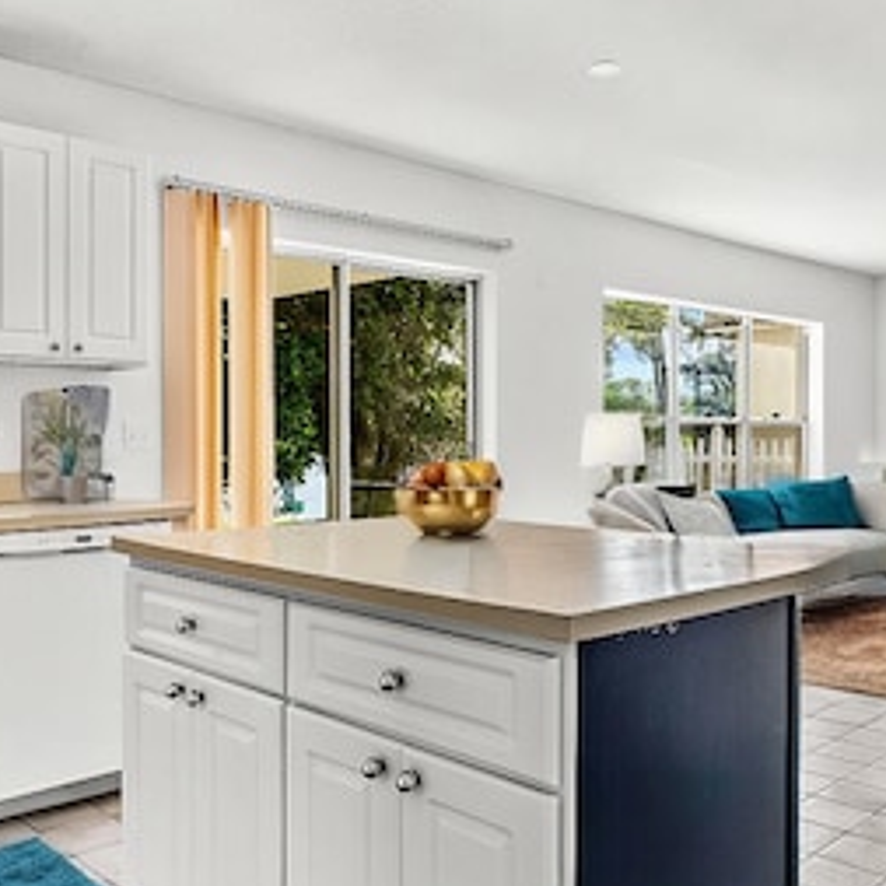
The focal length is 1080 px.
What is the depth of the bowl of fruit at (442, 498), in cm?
235.2
